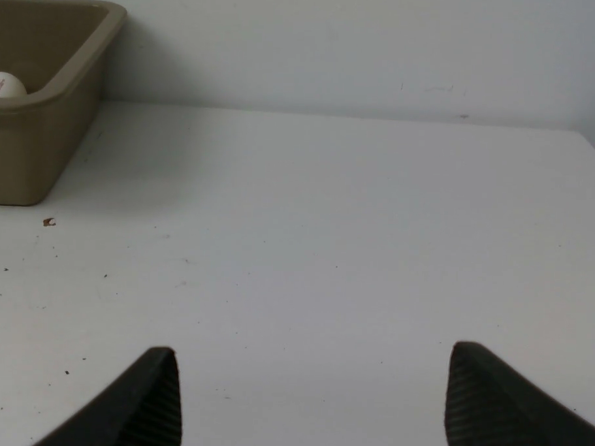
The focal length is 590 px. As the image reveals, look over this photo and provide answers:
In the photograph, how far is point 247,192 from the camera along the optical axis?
45.6cm

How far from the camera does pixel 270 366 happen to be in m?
0.315

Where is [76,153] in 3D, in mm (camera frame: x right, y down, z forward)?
(-180, -56, 485)

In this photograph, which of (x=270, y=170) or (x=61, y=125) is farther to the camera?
(x=270, y=170)

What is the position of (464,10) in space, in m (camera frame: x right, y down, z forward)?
(0.148, -0.189, 0.531)

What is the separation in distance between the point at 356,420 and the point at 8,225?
266 millimetres

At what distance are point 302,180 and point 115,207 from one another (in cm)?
14.6

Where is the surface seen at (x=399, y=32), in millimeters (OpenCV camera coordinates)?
(92, -173, 542)

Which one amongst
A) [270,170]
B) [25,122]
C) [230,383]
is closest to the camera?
[230,383]

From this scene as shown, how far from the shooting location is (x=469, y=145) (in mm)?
549

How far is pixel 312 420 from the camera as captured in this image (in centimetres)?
28.9

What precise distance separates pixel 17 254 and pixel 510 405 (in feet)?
1.166

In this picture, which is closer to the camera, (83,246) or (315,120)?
(83,246)

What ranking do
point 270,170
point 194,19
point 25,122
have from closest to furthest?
1. point 25,122
2. point 270,170
3. point 194,19

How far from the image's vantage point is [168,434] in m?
0.107

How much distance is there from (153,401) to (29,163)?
0.340 m

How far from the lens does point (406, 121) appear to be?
59.1 cm

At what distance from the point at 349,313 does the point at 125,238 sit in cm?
15.9

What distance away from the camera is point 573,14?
53.5 cm

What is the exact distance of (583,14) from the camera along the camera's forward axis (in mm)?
534

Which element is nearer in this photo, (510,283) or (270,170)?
(510,283)

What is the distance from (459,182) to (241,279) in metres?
0.220

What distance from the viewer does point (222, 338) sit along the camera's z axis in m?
0.329
